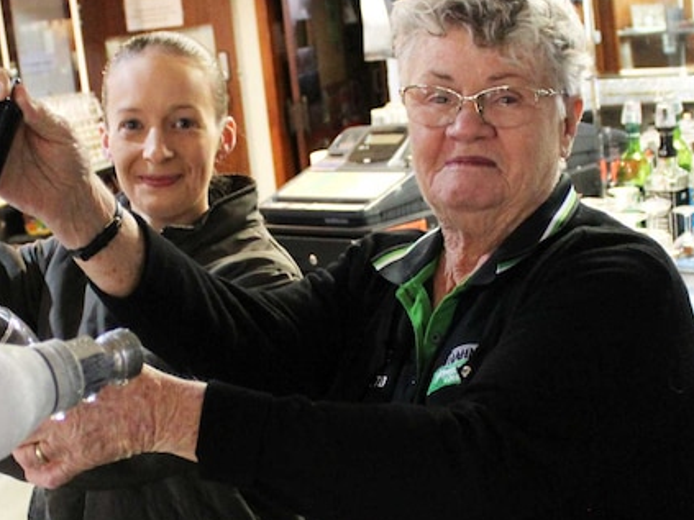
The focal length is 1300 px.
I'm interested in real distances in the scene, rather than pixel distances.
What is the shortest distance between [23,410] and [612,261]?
2.16ft

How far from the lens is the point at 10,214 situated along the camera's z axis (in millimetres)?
6085

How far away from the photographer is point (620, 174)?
3.42 meters

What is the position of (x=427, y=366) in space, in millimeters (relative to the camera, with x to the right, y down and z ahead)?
(86, 114, 1393)

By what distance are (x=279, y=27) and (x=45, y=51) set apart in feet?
4.86

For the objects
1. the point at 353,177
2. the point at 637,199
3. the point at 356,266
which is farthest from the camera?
the point at 353,177

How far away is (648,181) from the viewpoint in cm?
324

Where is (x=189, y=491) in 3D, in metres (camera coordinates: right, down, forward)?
(-0.21, 0.31, 1.74)

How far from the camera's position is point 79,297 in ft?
6.37

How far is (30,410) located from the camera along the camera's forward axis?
777 mm

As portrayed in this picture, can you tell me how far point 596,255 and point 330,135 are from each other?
7.02 metres

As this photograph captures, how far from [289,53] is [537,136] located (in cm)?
644

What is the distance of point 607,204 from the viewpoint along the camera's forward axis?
3.26 metres

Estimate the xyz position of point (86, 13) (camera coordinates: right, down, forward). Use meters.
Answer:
(-1.59, -1.50, 8.16)

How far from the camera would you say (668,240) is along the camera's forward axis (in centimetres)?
309

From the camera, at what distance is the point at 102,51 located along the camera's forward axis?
8.25 m

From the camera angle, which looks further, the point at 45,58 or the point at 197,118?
the point at 45,58

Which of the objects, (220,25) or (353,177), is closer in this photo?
(353,177)

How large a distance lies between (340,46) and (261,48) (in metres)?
1.01

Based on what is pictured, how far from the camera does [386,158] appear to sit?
3872 mm

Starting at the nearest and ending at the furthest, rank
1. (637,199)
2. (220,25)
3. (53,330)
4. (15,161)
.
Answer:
(15,161)
(53,330)
(637,199)
(220,25)

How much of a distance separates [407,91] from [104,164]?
4.03 metres

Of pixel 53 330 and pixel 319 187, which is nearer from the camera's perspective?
pixel 53 330
